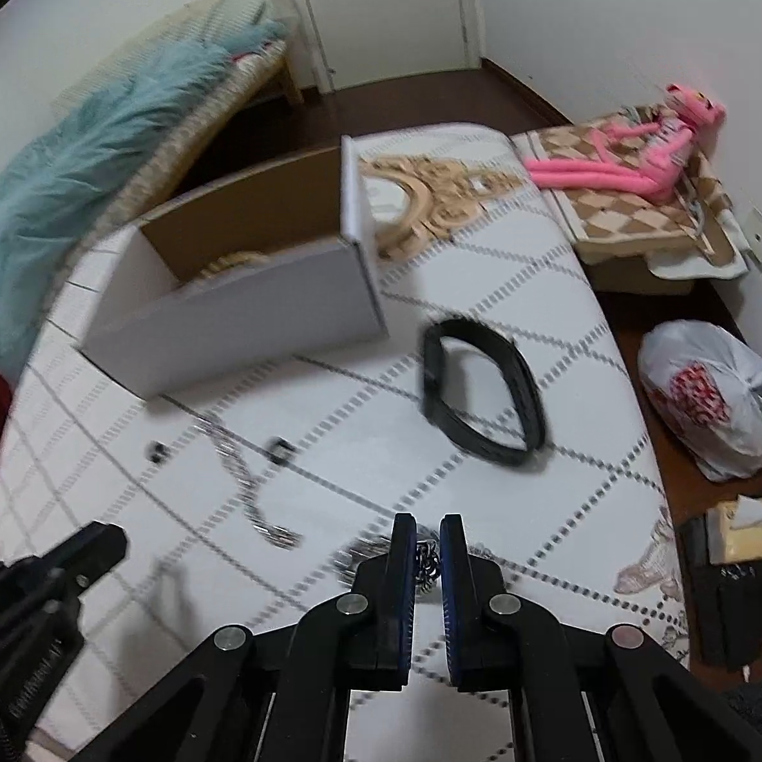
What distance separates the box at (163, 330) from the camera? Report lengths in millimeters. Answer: It's about 174 mm away.
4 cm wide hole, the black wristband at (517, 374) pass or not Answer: No.
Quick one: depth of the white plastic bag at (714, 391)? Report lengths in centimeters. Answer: 45.0 cm.
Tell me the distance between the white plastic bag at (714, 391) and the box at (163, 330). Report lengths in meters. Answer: Best guess: 0.610 m.
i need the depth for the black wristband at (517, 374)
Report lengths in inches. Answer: About 7.1 in.
